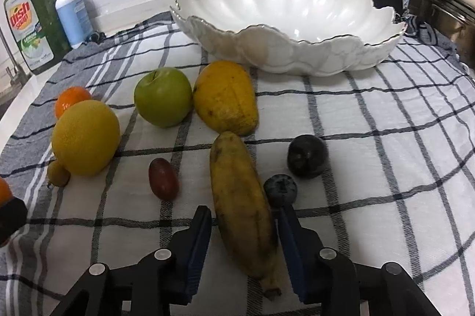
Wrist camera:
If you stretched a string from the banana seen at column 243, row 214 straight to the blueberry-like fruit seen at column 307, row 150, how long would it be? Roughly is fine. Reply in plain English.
Straight line: 6 cm.
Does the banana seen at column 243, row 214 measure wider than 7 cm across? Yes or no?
No.
